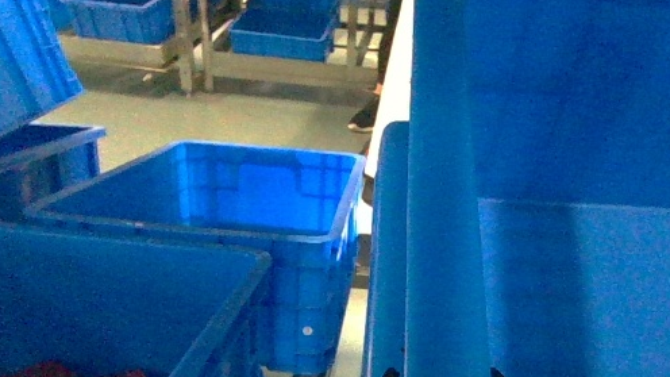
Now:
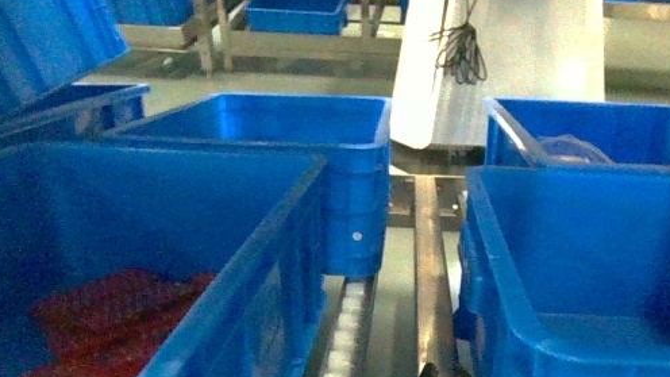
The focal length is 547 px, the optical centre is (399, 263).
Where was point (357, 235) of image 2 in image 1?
[307, 330]
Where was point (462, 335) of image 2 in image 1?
out of view
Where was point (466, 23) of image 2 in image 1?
hidden
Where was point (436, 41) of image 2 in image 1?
hidden
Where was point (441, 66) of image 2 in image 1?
hidden
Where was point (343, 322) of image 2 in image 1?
out of view
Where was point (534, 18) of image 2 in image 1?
hidden
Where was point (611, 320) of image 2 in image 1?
out of view
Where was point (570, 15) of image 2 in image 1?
hidden
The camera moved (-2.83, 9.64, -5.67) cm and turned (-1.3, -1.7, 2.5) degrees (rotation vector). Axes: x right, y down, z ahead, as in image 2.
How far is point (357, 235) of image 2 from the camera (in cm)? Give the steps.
Match in image 1: (307, 330)
Lens distortion: small
Corrected for the turn = (307, 330) rotated by (1.3, 1.7, -2.5) degrees = (327, 321)
Shift in y = 321 - 235 = 86 px
Pixels from centre = 321 - 263 = 58 px
Depth = (focal length × move down - pixels from centre × move ahead) / shift = (547 × 9.64 - 58 × (-5.67)) / 86 = (5273.08 - (-328.86)) / 86 = 5601.94 / 86 = 65.1 cm
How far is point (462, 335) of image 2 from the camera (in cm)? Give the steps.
Match in image 1: out of view, so can't triangulate
Estimated depth ≈ 54.2 cm
